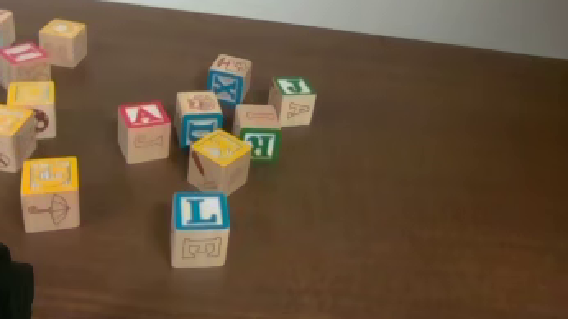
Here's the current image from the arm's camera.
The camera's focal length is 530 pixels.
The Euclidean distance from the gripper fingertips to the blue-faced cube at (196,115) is 0.30 m.
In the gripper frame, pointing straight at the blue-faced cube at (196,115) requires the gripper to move down.
